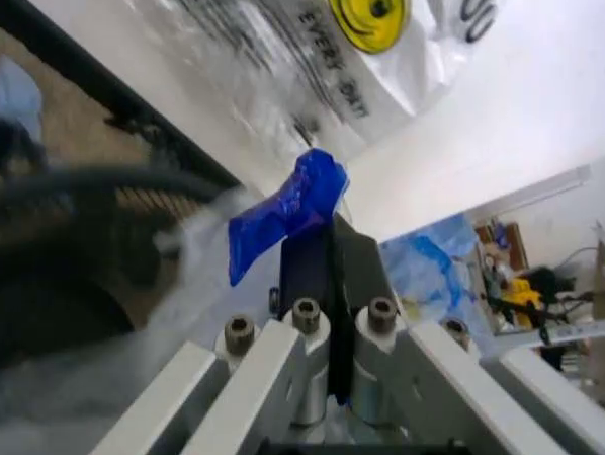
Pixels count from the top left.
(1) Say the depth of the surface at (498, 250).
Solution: The camera is 3818 mm from the surface at (498, 250).
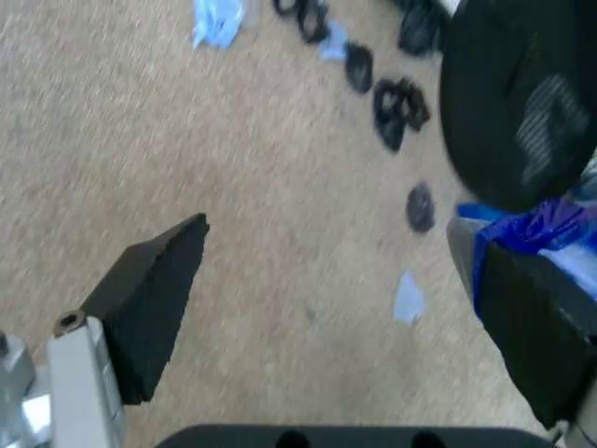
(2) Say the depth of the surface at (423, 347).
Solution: The camera is 470 mm from the surface at (423, 347).
